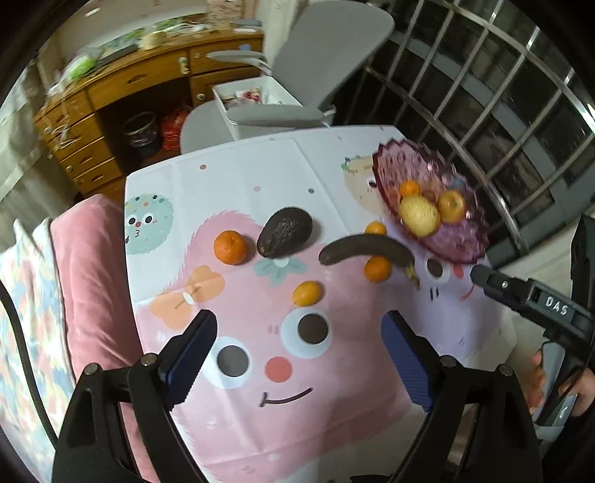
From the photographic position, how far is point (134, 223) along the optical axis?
30.2 centimetres

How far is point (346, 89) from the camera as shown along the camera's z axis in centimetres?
76.6

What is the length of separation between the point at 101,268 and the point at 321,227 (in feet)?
1.696

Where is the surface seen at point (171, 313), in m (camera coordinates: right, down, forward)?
(-0.165, 0.080, 0.263)

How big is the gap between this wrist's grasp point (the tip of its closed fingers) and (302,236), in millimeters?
171

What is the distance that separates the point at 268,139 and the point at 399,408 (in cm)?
52.0

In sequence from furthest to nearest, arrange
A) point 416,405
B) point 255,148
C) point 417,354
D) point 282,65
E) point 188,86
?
point 188,86 > point 282,65 > point 255,148 > point 416,405 > point 417,354

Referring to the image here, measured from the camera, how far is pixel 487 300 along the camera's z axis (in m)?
0.346

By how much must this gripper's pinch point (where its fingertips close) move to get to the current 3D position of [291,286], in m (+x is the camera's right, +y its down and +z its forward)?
(-0.006, 0.011, 0.173)

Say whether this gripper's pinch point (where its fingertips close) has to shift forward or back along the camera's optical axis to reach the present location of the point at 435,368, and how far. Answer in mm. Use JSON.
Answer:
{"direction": "back", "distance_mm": 63}

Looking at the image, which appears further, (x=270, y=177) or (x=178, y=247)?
(x=270, y=177)

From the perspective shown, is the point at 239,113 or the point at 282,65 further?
the point at 282,65

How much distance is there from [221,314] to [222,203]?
17.0 centimetres

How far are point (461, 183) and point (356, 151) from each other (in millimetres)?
244

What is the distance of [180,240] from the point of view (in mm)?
305

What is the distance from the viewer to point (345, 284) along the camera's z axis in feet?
1.038

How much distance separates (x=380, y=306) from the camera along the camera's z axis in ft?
1.017

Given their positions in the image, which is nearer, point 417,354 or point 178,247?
point 417,354

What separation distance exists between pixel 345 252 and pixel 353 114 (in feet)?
2.569

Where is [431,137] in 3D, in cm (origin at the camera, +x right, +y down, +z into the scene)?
(40.6, -34.5, 53.7)

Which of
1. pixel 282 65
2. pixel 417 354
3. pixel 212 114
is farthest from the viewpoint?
pixel 212 114

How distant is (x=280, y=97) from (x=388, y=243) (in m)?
0.733

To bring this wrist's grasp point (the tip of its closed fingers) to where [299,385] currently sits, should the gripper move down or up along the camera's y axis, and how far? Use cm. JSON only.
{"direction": "down", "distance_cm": 13.1}

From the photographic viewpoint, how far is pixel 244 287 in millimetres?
293

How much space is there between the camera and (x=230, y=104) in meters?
0.659

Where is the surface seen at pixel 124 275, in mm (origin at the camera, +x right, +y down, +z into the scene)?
(-448, 60, 471)

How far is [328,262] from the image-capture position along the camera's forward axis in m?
0.310
